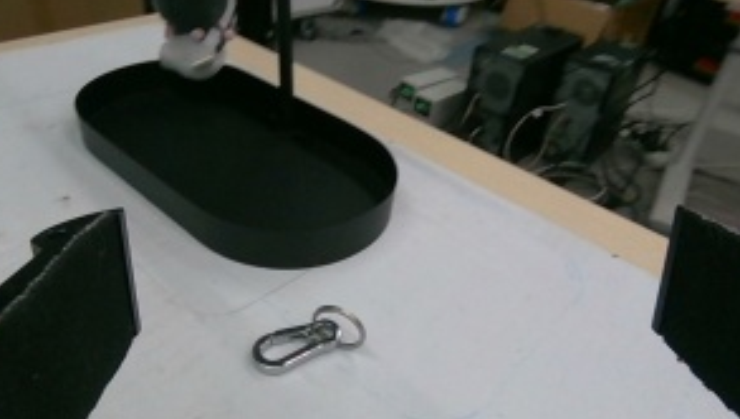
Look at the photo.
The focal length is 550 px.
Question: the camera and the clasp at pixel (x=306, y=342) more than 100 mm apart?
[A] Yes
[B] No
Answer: A

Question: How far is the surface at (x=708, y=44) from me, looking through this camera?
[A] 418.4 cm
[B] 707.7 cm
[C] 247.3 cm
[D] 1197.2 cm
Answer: C

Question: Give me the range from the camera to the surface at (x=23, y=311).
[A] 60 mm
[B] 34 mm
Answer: A

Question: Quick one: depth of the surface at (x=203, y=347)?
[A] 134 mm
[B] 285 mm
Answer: B

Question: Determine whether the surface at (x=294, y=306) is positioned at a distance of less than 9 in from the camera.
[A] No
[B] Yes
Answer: A

